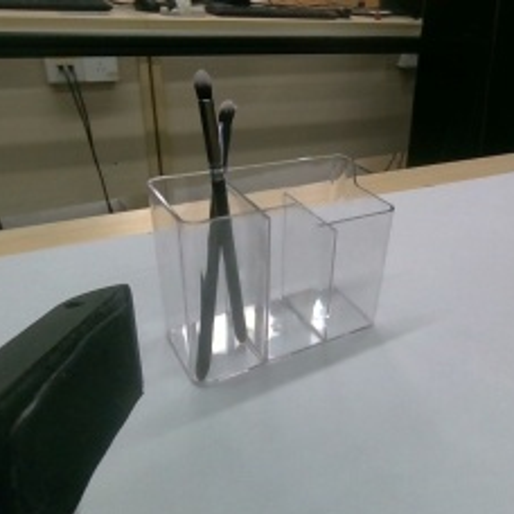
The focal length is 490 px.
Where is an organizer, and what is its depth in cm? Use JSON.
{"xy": [305, 231], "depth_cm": 25.3}
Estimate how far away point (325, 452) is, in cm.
23.8
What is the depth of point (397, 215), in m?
0.483
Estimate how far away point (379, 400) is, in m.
0.270
